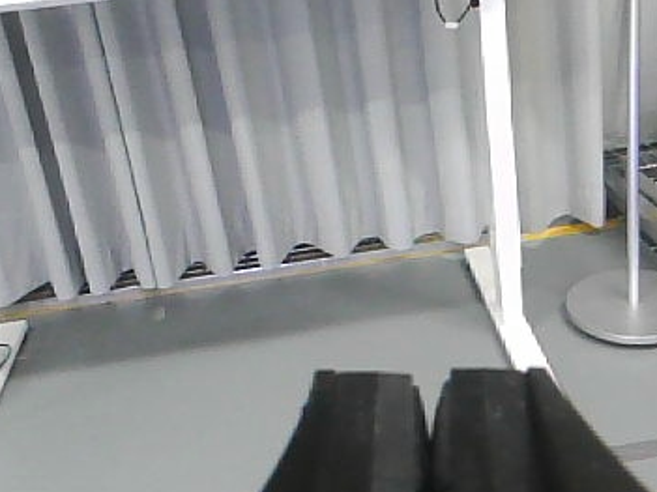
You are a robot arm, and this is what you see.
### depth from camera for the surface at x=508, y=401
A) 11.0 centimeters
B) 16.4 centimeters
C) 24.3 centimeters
A) 11.0 centimeters

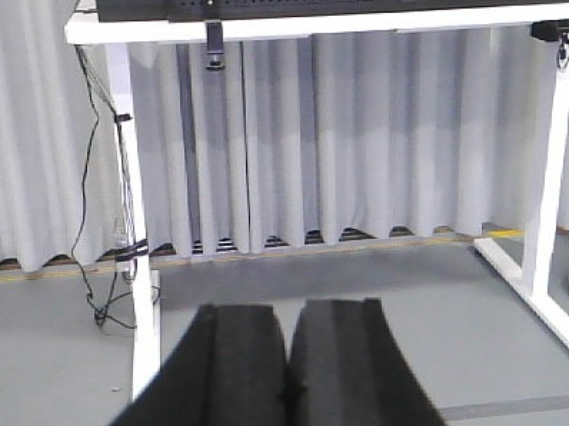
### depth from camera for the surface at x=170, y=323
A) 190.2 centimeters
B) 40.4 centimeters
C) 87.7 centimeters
A) 190.2 centimeters

